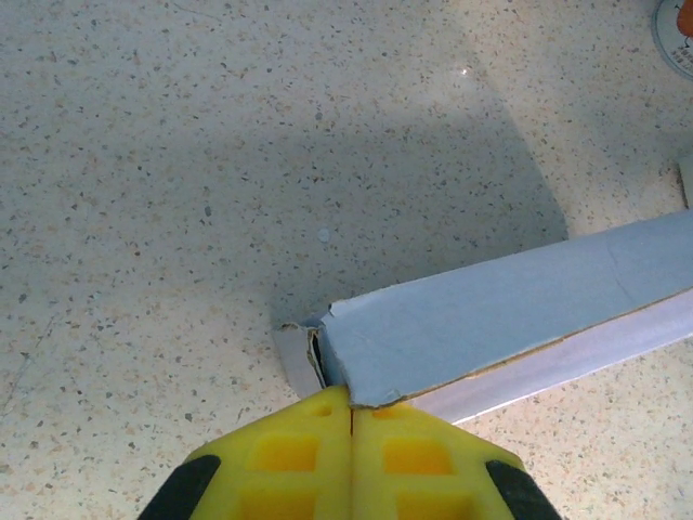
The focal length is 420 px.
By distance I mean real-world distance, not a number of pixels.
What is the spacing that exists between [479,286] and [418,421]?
0.04m

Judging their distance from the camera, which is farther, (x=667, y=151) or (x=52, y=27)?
(x=667, y=151)

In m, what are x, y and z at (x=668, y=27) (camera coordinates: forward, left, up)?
(0.311, -0.240, 0.172)

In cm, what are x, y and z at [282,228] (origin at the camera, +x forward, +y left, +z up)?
(23.3, 3.5, 1.7)

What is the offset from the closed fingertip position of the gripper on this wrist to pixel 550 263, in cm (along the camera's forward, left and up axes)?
(2.0, -5.4, 3.3)

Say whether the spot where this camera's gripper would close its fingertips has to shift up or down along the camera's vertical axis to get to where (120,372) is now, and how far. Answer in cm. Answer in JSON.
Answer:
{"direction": "down", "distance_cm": 2.1}

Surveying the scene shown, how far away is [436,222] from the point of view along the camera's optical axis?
0.26 meters

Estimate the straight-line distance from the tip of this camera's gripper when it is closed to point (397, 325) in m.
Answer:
0.02

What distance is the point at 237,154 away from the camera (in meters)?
0.23

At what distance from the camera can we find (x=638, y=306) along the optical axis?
10.6 centimetres

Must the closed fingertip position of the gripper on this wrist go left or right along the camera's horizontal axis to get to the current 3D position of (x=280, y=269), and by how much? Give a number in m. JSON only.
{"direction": "left", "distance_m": 0.037}

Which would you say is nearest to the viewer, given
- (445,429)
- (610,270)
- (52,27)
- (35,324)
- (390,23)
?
(445,429)

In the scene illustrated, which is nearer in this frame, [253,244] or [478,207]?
[253,244]

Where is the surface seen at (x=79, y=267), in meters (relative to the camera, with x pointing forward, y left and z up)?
(0.207, 0.132, -0.004)

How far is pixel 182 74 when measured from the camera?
233 millimetres

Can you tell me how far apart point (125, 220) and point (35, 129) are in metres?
0.06

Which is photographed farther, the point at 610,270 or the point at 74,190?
the point at 74,190

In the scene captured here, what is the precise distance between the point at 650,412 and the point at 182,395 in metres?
0.29

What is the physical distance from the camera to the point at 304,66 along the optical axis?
25.1 centimetres

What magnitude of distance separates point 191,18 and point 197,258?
139mm

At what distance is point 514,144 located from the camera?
0.911 feet

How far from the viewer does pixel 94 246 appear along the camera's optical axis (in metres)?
0.21

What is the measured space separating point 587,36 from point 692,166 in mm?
120

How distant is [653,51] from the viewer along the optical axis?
321mm

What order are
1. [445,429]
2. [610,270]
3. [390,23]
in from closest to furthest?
[445,429], [610,270], [390,23]

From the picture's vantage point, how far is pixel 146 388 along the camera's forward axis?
205mm
